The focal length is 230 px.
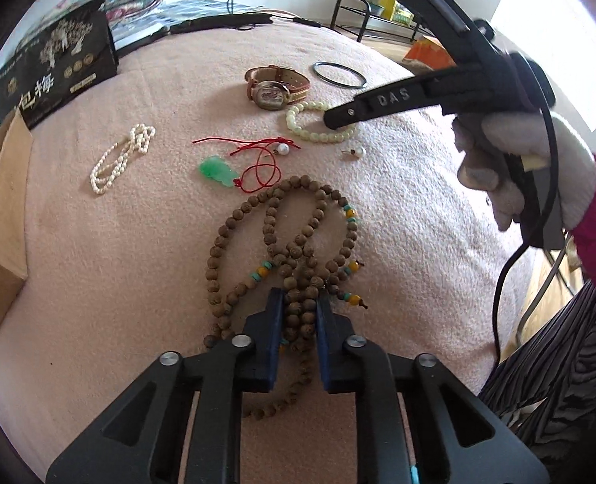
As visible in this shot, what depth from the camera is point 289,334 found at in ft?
0.357

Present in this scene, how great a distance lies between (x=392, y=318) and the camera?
0.405ft

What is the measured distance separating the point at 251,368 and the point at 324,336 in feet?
0.100

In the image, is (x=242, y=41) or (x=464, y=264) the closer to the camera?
(x=464, y=264)

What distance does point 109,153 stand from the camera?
0.136 m

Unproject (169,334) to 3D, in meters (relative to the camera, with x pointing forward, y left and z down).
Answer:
(0.100, 0.065, 0.047)

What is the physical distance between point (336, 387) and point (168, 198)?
0.446ft

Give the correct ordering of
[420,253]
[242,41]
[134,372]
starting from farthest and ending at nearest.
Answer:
[242,41], [420,253], [134,372]

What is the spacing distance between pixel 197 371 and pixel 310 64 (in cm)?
32.0

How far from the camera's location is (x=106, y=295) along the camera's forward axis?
0.099m

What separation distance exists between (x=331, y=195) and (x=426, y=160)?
120 mm

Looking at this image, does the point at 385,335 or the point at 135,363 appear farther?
the point at 385,335

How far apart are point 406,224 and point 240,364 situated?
0.137 metres

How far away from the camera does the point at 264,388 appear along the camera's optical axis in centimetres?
6.4

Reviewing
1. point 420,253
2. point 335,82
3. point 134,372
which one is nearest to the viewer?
point 134,372

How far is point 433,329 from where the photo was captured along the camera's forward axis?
124 mm

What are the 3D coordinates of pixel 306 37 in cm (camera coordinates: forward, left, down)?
(29.7, -1.6, -36.0)

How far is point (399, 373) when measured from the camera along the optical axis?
0.208 feet

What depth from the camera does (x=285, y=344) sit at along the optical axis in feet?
0.357

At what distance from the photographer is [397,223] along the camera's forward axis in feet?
0.495

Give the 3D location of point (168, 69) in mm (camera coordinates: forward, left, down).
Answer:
(201, 164, -217)

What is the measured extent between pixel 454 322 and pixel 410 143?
6.54 inches

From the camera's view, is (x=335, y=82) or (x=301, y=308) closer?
(x=301, y=308)
